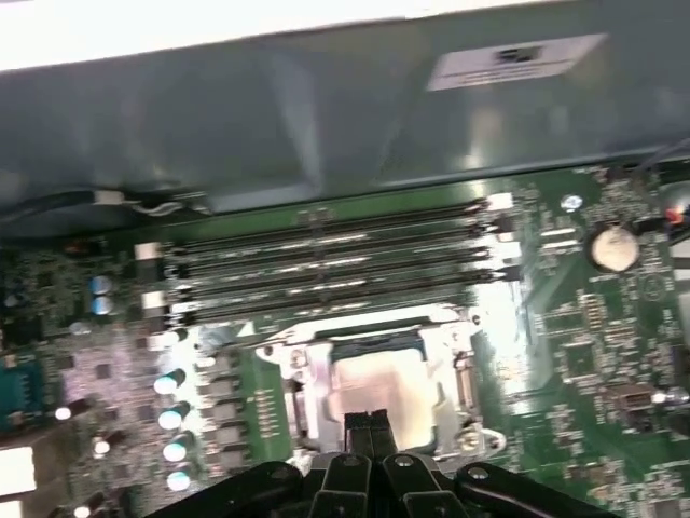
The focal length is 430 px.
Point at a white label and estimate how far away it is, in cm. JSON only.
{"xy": [533, 59], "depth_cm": 8.4}
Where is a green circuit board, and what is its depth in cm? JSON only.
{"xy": [574, 329], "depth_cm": 19.5}
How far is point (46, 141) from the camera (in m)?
0.10
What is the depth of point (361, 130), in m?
0.11
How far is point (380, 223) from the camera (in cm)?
19.2
